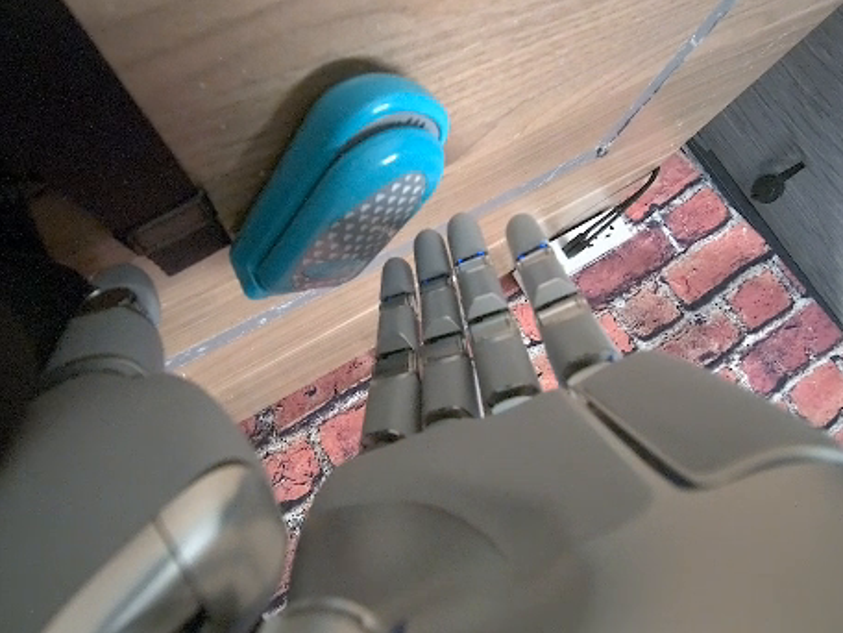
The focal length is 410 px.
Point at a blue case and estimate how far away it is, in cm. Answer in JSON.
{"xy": [341, 191], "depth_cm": 12.0}
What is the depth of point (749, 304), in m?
0.582
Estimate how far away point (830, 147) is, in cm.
123.1
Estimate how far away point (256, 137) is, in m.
0.124
